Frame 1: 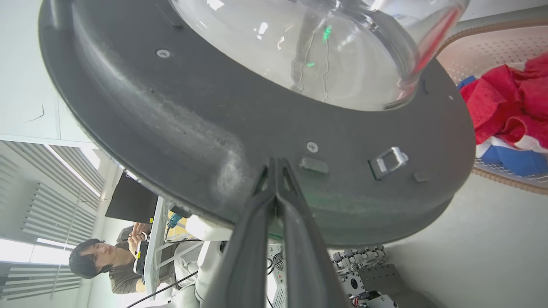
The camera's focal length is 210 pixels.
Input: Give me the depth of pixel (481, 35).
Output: Somewhere near 35 cm.
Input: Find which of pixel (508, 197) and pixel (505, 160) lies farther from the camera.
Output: The more distant is pixel (508, 197).
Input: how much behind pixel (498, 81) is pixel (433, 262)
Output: About 16 cm further away.
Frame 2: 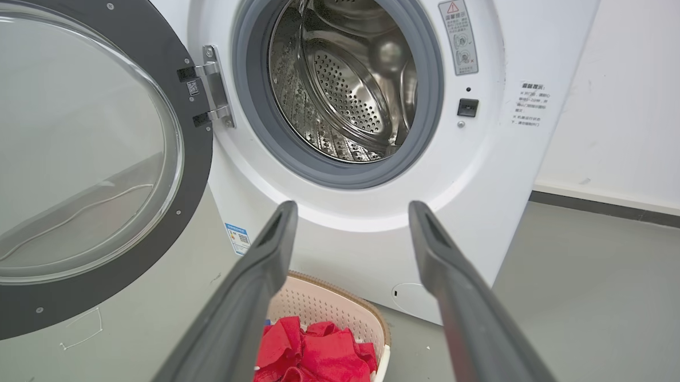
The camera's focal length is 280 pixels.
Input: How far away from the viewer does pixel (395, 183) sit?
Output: I'd say 46 cm.
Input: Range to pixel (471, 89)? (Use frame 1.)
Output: 38 cm.
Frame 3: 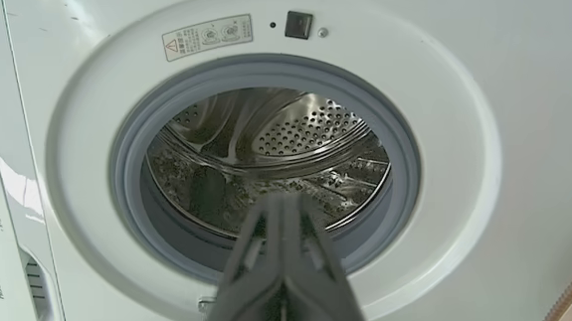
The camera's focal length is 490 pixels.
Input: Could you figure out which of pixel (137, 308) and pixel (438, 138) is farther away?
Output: Pixel (137, 308).
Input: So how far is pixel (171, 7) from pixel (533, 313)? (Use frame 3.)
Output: ~60 cm
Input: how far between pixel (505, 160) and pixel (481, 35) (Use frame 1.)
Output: Straight line: 22 cm.
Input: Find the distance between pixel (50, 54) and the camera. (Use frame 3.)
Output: Around 43 cm.
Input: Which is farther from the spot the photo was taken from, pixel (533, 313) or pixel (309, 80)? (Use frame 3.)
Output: That would be pixel (533, 313).
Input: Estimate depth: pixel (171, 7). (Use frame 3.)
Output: Maybe 42 cm.
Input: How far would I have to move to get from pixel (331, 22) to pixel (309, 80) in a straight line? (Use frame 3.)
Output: That's roughly 6 cm.
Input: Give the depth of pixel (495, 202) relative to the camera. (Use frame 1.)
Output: Roughly 42 cm.
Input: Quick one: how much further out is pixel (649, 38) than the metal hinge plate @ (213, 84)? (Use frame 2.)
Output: I'd say 13 cm.
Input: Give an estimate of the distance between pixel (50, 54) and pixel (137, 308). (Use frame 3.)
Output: approx 36 cm
